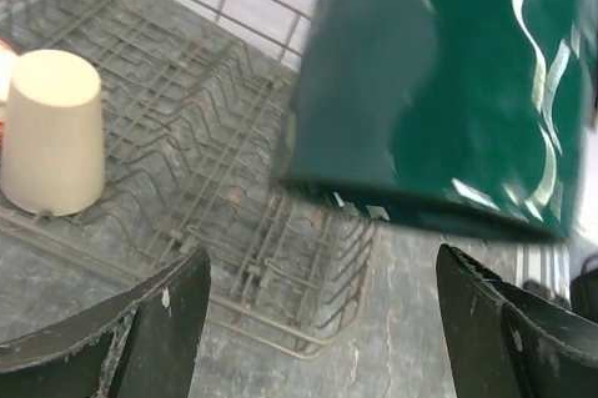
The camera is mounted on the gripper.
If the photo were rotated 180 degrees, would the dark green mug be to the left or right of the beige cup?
left

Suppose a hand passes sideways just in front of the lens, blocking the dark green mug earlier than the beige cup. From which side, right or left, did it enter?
right

